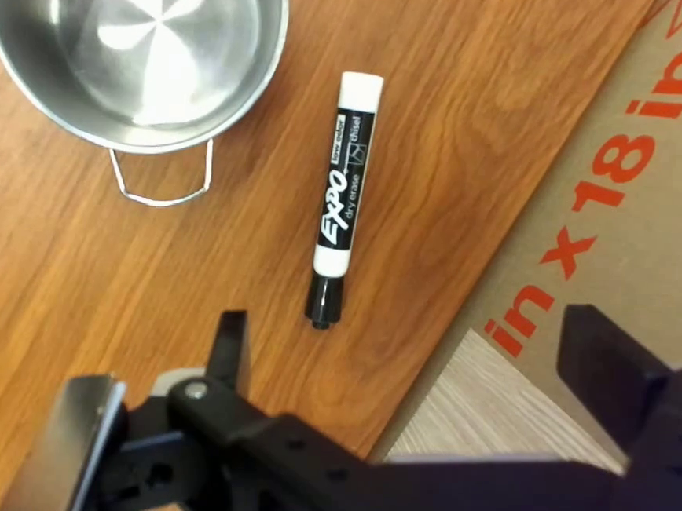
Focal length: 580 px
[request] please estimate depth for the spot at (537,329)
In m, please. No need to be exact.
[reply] about 0.27 meters
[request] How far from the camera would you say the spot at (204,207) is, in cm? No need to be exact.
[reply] about 27 centimeters
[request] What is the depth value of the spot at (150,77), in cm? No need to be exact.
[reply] about 24 centimeters
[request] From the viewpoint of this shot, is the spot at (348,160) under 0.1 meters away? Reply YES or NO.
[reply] NO
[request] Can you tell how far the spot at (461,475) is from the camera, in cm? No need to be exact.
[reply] about 9 centimeters
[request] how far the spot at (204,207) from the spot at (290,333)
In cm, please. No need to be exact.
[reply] about 8 centimeters
